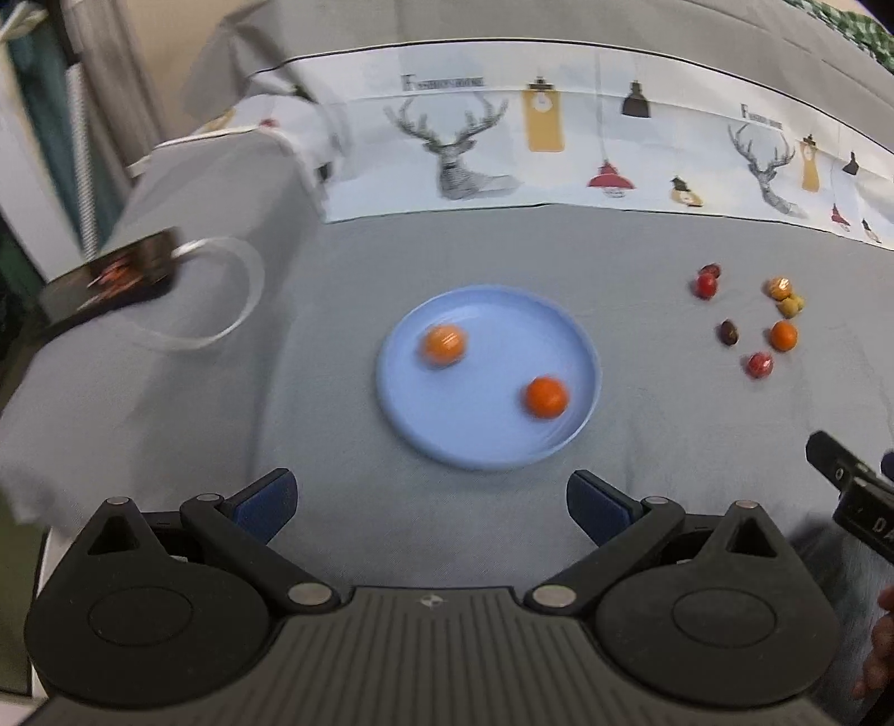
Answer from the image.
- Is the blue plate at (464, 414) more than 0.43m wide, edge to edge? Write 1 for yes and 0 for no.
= 0
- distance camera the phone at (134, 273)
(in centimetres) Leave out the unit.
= 26.5
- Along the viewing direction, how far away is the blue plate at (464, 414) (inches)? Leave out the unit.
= 14.6
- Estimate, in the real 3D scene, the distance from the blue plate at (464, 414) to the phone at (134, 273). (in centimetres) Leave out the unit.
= 31.2
